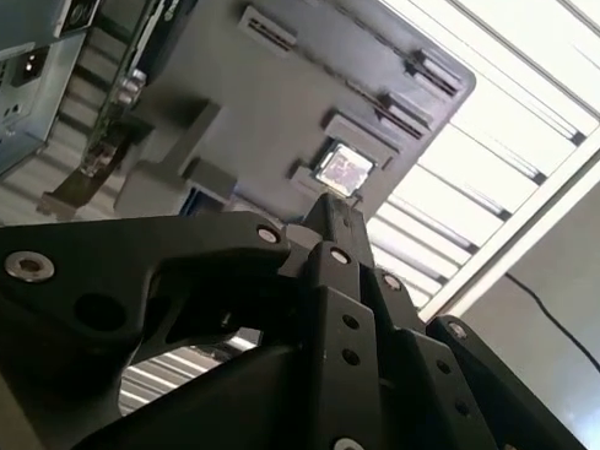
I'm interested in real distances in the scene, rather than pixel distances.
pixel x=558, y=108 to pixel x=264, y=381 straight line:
349 mm
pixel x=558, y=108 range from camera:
346 mm
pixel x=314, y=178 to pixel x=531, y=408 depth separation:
271 mm
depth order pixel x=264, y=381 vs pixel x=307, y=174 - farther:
Pixel x=307, y=174
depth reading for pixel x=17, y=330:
66 mm
